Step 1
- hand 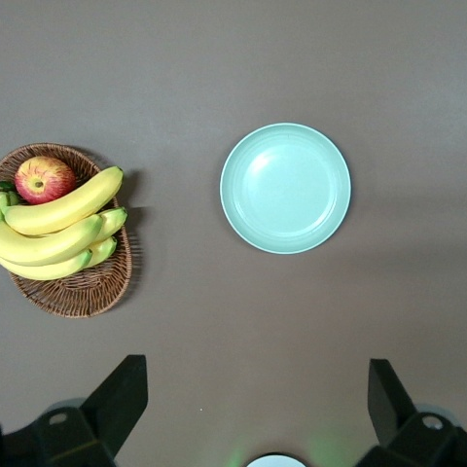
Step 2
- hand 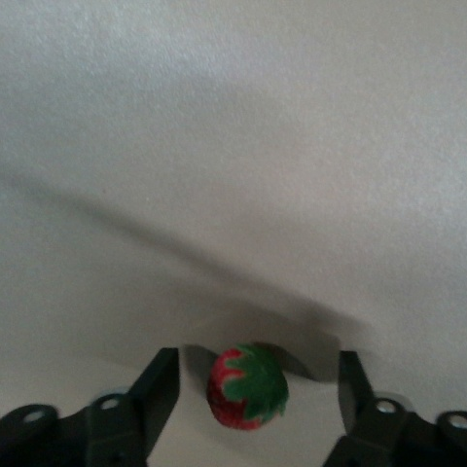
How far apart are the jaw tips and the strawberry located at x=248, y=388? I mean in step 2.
2.9 cm
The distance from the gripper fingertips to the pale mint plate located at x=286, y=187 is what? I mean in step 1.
45.0 cm
